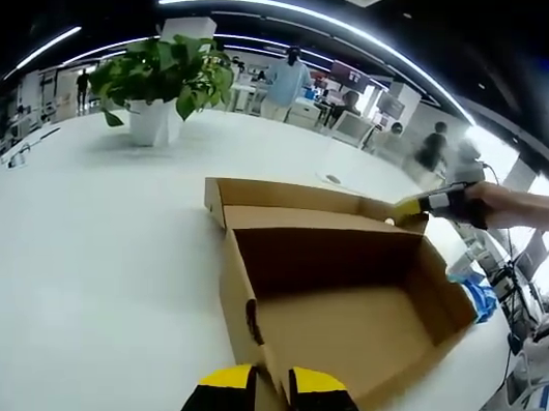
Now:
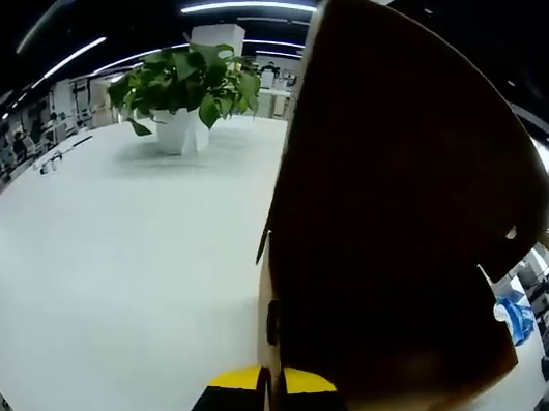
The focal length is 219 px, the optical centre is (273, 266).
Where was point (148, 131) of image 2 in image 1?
[121, 122]
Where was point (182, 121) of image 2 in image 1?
[157, 112]
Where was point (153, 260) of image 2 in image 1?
[135, 248]
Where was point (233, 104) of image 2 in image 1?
[207, 97]
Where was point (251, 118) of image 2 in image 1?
[220, 112]
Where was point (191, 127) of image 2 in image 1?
[164, 119]
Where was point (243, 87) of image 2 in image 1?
[217, 81]
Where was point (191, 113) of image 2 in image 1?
[166, 104]
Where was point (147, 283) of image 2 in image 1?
[130, 270]
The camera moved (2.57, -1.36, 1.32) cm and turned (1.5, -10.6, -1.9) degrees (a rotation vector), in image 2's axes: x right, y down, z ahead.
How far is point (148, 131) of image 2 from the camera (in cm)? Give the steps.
Same point in image 1: (121, 122)
Lens distortion: too large to triangulate
Depth ≈ 43.1 cm
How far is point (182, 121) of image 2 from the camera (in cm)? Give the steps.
Same point in image 1: (157, 112)
Lens distortion: too large to triangulate
Depth ≈ 37.7 cm
